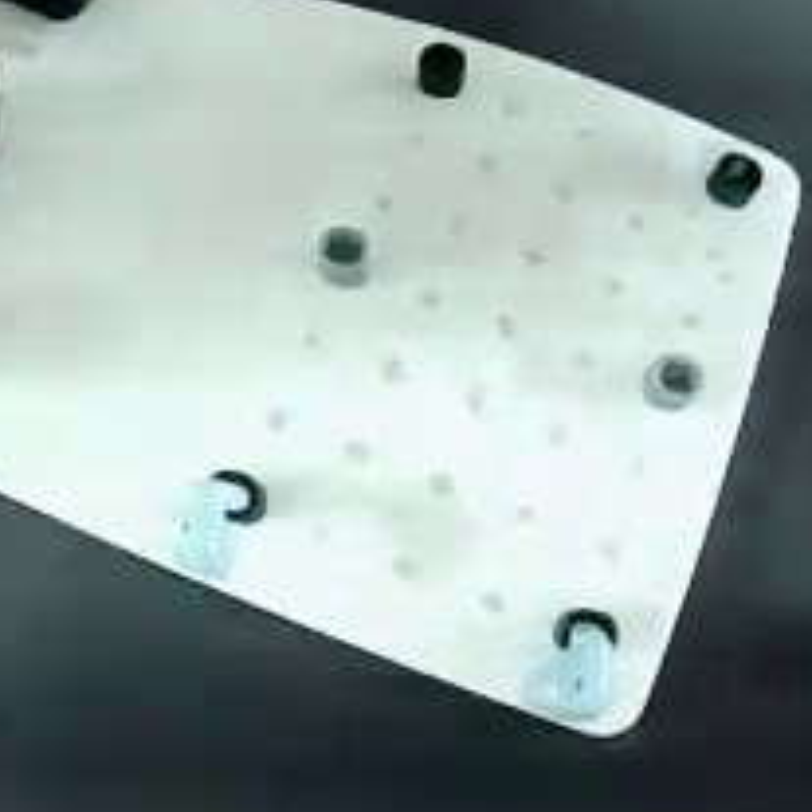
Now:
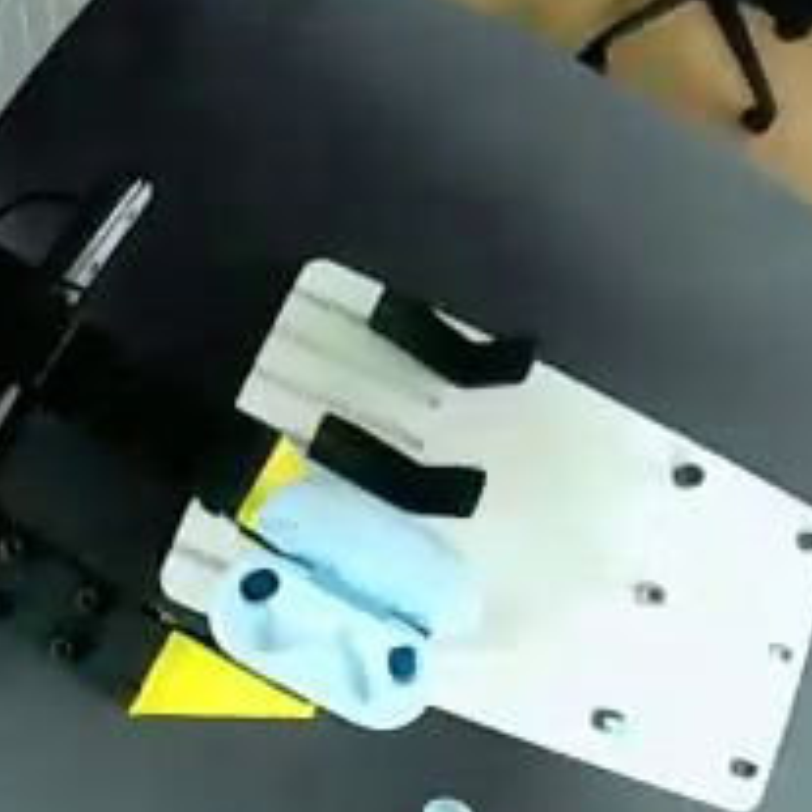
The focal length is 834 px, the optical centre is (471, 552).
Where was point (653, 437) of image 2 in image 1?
[382, 37]
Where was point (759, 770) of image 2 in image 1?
[625, 638]
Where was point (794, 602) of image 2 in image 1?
[706, 295]
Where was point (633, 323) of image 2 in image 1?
out of view
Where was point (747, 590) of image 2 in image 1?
[586, 265]
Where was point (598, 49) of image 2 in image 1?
out of view
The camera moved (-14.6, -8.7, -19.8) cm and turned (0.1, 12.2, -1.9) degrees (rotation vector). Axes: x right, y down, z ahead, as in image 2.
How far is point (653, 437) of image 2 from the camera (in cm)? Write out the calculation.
Same point in image 1: (382, 37)
Lens distortion: too large to triangulate
Estimated depth ≈ 38.4 cm
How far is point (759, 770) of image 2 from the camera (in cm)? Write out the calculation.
Same point in image 1: (625, 638)
Lens distortion: too large to triangulate
Estimated depth ≈ 38.0 cm
